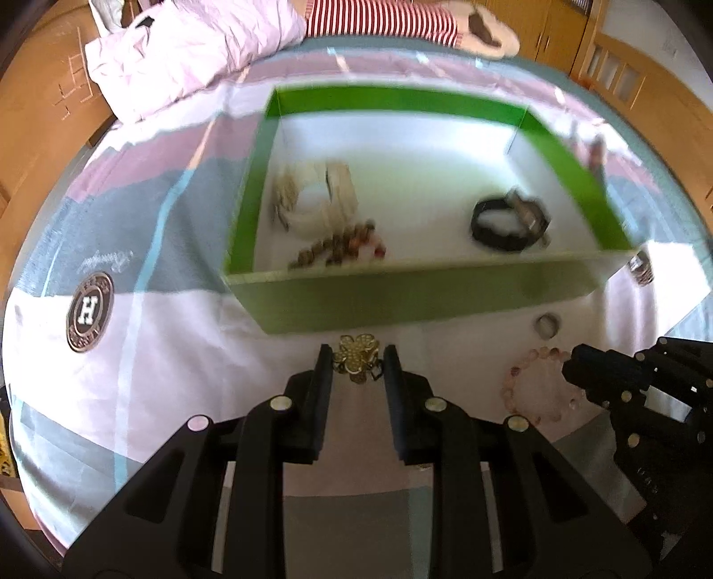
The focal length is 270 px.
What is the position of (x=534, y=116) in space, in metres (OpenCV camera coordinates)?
(0.197, -0.185, 0.212)

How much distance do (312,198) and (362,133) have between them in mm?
98

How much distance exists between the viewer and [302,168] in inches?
8.28

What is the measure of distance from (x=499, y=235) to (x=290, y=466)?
0.705 ft

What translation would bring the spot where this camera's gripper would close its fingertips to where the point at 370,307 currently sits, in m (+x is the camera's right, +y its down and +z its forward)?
(0.007, -0.022, 0.012)

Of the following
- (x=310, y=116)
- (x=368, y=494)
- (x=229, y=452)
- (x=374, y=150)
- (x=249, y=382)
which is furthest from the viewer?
(x=374, y=150)

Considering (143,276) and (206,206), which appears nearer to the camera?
(143,276)

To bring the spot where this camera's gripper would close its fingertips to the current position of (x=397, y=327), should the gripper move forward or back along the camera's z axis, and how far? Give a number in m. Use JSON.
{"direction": "forward", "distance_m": 0.042}

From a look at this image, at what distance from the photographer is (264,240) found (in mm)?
173

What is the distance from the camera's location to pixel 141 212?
217 millimetres

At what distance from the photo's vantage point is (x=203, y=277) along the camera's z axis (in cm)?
18.3

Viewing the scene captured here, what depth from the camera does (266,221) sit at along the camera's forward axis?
7.03 inches

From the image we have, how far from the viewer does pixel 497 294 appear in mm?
149

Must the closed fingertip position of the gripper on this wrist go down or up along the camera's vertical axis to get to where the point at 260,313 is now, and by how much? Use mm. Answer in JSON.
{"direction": "up", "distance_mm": 19}

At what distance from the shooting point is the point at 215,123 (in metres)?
0.29

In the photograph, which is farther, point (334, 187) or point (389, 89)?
point (389, 89)

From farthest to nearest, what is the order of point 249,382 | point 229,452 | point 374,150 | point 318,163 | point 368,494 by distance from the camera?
point 374,150
point 318,163
point 249,382
point 368,494
point 229,452

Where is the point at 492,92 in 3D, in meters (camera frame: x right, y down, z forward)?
(0.275, -0.385, 0.401)

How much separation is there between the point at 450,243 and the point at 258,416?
0.602 feet

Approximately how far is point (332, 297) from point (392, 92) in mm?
212

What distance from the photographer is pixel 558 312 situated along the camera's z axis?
7.07 inches

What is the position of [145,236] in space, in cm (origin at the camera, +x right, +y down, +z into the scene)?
(-20.1, -4.5, 20.1)

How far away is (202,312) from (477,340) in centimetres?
19.0

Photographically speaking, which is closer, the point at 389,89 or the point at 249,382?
the point at 249,382

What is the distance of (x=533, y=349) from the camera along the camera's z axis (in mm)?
165

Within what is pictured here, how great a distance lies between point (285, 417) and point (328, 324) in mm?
87

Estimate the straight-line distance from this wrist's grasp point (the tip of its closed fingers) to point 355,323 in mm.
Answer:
32
